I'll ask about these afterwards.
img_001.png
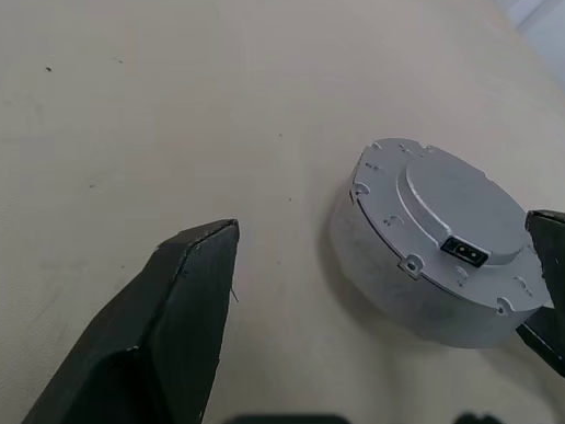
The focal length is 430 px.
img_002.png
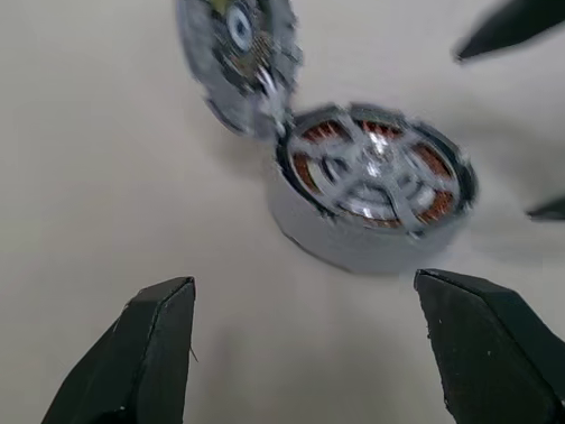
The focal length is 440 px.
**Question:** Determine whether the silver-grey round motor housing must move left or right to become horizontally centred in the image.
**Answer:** left

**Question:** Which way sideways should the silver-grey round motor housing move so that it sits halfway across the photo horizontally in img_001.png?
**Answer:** left

